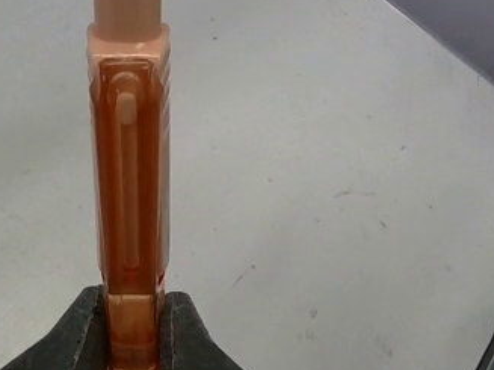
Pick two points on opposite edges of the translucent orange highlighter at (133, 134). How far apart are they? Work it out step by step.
Actual span ≈ 1.3 cm
Edge pixels: (94, 134), (168, 134)
Span in the image = 168 - 94 = 74 px
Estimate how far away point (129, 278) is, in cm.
11.4
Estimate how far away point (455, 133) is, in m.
0.500
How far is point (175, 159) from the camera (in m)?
0.409
